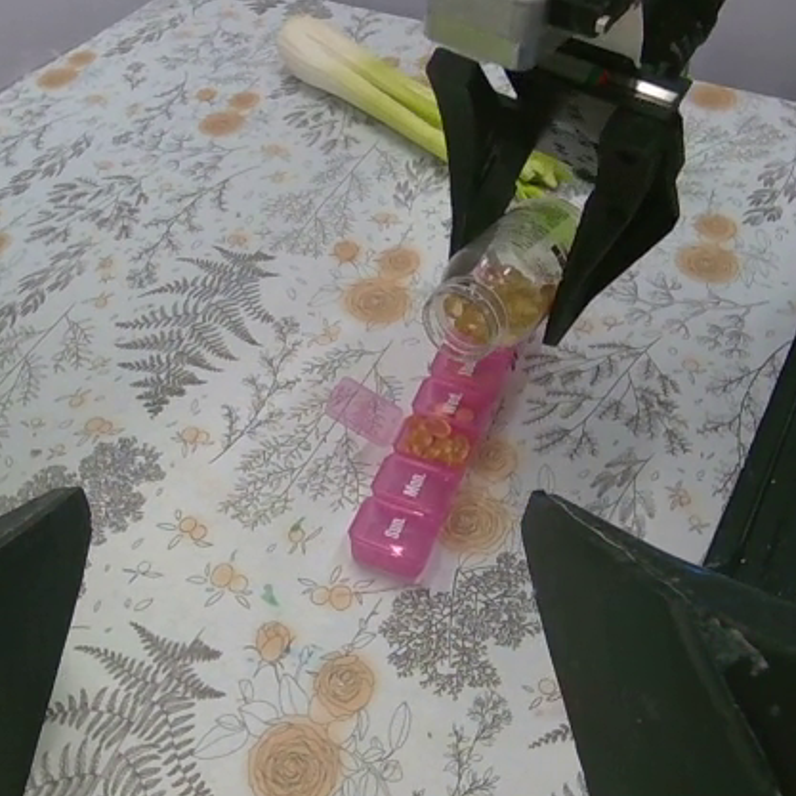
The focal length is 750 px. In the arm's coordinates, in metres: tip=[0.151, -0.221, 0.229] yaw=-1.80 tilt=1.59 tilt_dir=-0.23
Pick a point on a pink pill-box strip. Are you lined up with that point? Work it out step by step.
Pink pill-box strip: pixel (398, 522)
Going straight down, the gripper lands at: (341, 793)
Error right in the picture ~ 0.030 m
Error up in the picture ~ 0.115 m
Picture right, in the arm's axes = (cos(yaw), sin(yaw)) = (cos(-1.80), sin(-1.80)) = (-0.227, -0.974)
Picture up, in the arm's axes = (-sin(yaw), cos(yaw)) = (0.974, -0.227)
Move = error right * picture right + error up * picture up = 0.030 * (-0.227, -0.974) + 0.115 * (0.974, -0.227) = (0.105, -0.055) m
New position = tip + move = (0.151, -0.221) + (0.105, -0.055) = (0.256, -0.276) m
Length of the move = sqrt(0.105**2 + (-0.055)**2) = 0.119 m
Lined up (within 0.02 m)? 0.119 >= 0.02, so no
